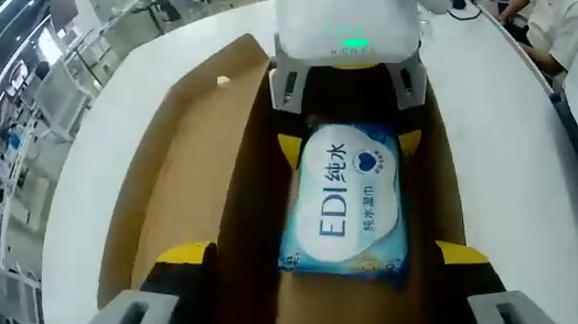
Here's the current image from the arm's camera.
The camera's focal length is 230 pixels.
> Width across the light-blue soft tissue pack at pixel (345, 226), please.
about 7.5 centimeters
